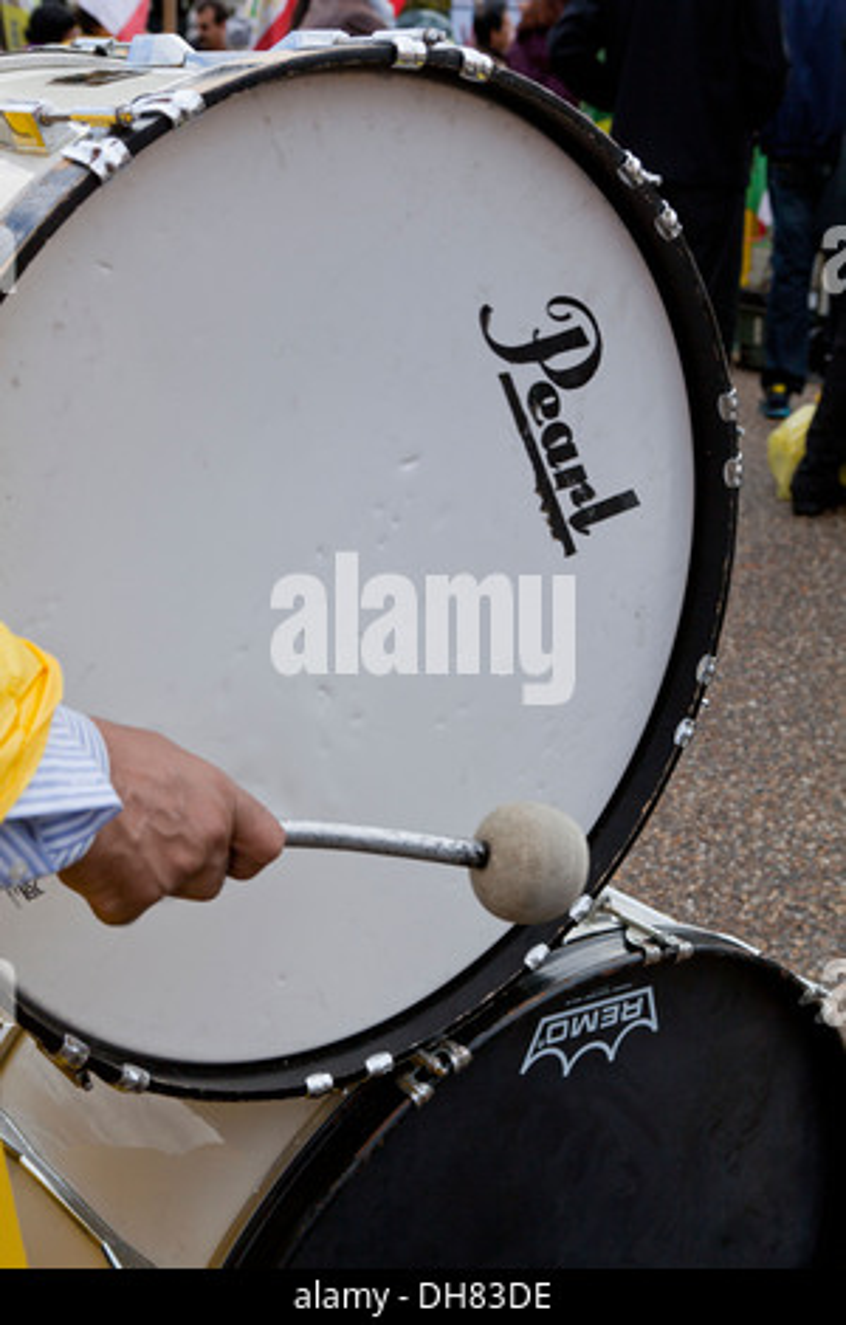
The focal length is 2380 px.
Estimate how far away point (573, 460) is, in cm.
155.6
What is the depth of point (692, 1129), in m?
1.715
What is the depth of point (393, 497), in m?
1.467
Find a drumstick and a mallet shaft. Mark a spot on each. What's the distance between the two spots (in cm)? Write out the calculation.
Drumstick: pixel (494, 858), depth ~ 128.4 cm
Mallet shaft: pixel (387, 844), depth ~ 126.8 cm
Difference across the image ~ 5.8 cm
Depth difference = 128.4 - 126.8 = 1.6 cm
Total distance = sqrt(difference across the image**2 + depth difference**2) = sqrt(5.8**2 + 1.6**2) = 6.0 cm
